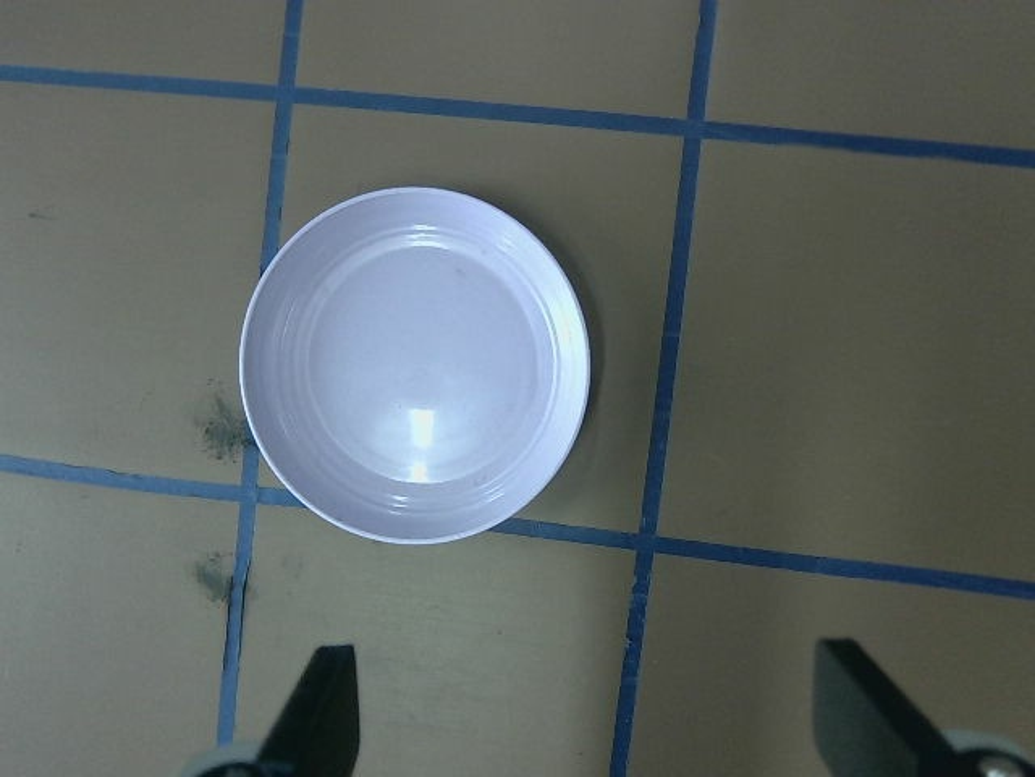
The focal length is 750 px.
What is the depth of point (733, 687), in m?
0.435
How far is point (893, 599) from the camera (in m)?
0.426
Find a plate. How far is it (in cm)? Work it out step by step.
Position in the image: (414, 347)
Edge pixels: (414, 188), (414, 543)
Span in the image = 543 - 188 = 355 px
Real span ≈ 20.0 cm
Distance from the camera = focal length × real span / span in the image = 750 × 20.0 / 355 = 42.3 cm
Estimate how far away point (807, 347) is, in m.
0.426
